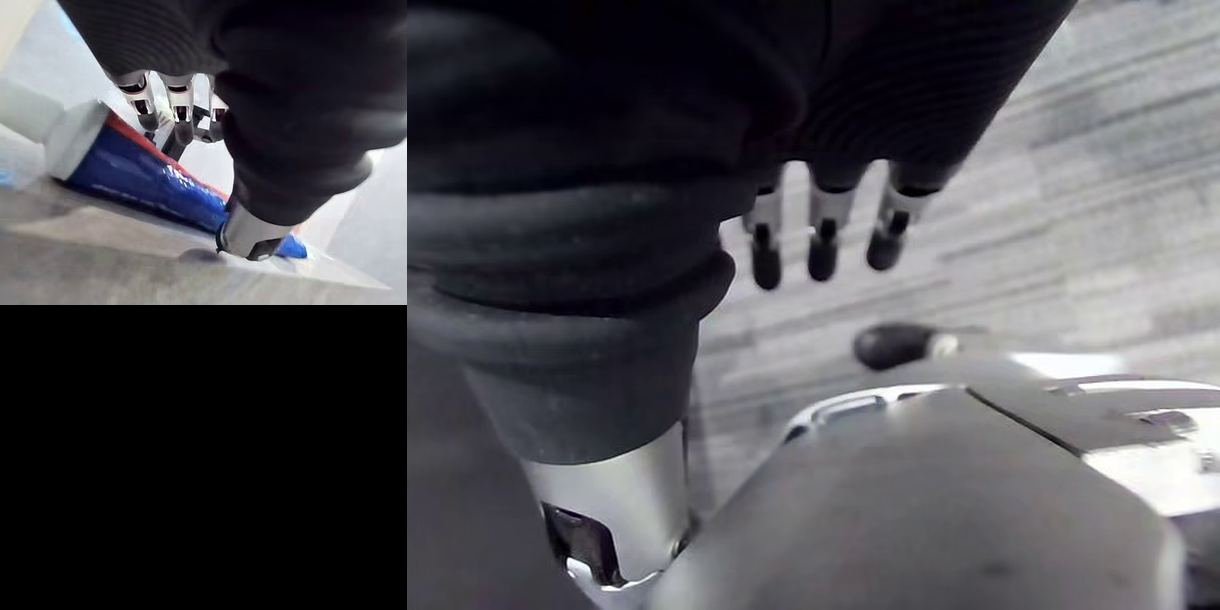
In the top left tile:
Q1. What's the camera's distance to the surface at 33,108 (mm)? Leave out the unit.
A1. 65

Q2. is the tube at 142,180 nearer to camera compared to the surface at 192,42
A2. no

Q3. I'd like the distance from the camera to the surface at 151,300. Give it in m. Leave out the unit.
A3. 0.069

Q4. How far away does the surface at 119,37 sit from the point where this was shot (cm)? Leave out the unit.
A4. 6.8

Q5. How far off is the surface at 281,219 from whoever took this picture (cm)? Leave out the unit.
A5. 7.4

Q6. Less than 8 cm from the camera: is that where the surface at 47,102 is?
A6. yes

